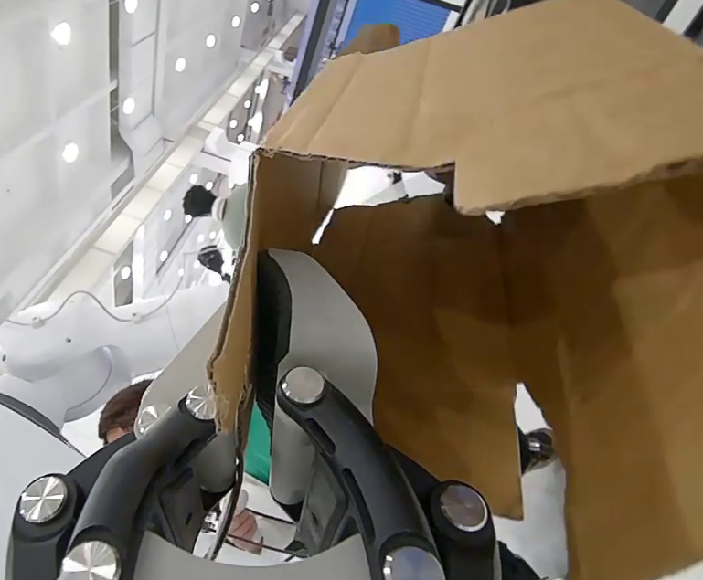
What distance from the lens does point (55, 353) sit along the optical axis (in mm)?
416

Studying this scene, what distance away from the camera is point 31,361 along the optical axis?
1.327 ft

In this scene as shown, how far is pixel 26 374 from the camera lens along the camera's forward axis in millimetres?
406

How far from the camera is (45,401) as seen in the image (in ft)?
1.361

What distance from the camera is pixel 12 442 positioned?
311 millimetres

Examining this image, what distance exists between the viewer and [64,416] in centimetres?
43.4

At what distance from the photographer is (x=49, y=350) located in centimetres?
41.4

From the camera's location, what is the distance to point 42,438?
33.2 centimetres
